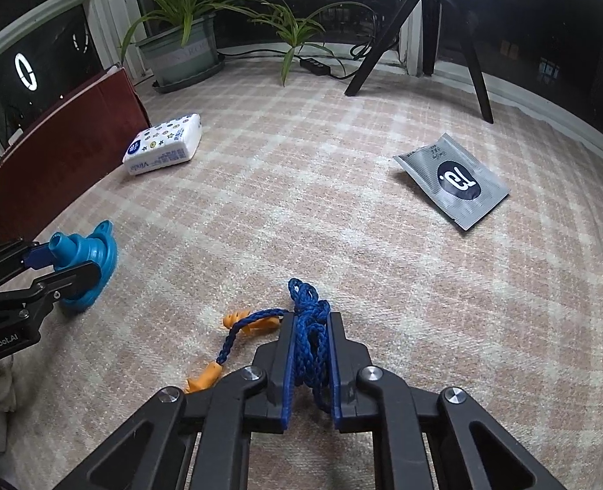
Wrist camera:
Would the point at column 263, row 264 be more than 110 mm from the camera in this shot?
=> yes
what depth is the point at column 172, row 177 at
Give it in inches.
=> 9 in
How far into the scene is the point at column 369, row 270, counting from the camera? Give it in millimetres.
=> 144 mm
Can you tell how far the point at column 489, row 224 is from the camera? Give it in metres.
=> 0.15 m
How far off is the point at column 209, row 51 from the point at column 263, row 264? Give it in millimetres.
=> 439 mm
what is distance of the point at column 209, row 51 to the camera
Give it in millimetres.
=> 368 mm
